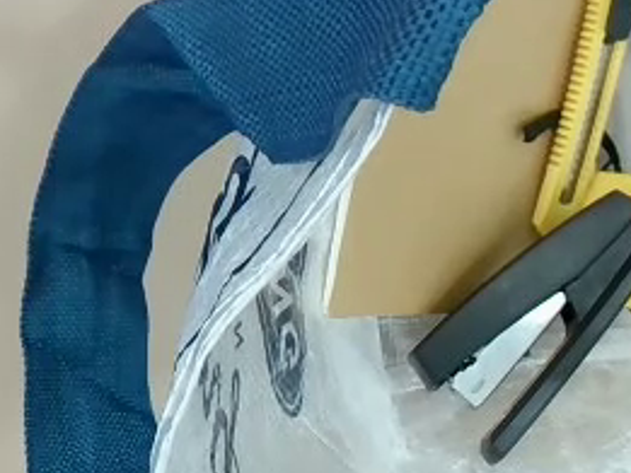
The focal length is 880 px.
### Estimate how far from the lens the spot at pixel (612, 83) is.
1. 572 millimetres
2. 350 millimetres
2

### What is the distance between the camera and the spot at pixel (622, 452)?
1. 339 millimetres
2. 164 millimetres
1

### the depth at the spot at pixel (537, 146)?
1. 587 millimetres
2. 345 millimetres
2

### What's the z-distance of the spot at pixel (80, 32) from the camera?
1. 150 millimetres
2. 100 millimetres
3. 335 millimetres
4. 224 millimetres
3

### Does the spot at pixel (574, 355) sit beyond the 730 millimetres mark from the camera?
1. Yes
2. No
2

